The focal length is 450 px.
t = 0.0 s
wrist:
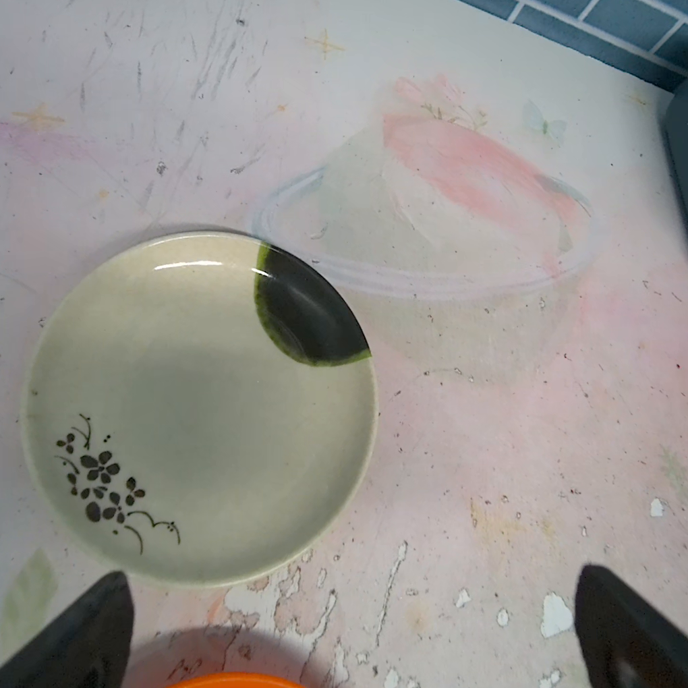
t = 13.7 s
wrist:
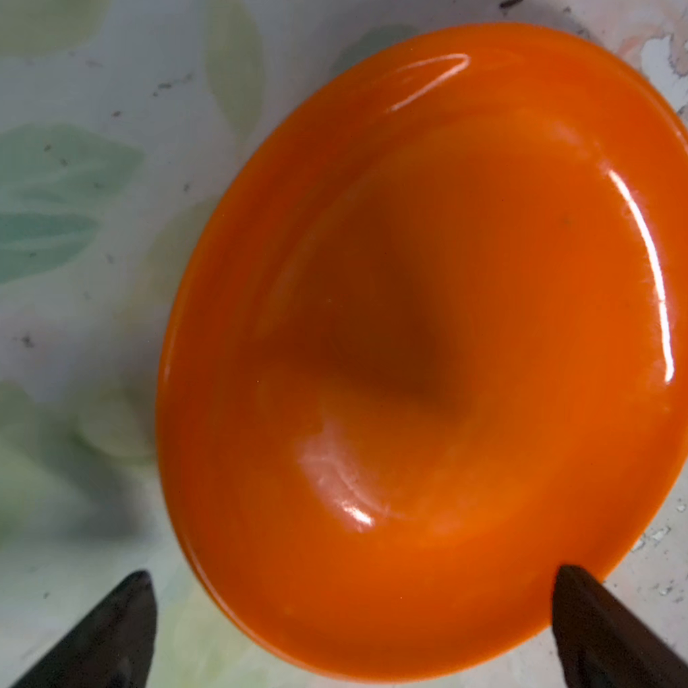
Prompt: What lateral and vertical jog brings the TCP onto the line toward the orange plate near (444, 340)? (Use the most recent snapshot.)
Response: For the TCP to aim directly at the orange plate near (444, 340), the required in-plane correction is 1.0 inches to the right and 1.3 inches up.

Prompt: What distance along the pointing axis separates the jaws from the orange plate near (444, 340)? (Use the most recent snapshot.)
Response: The forward distance from the fingertips along the gripper's pointing direction to the orange plate near (444, 340) is 1.5 inches.

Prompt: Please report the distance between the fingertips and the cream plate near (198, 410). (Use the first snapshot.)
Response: From the fingertips, the distance to the cream plate near (198, 410) comes to 5.7 inches.

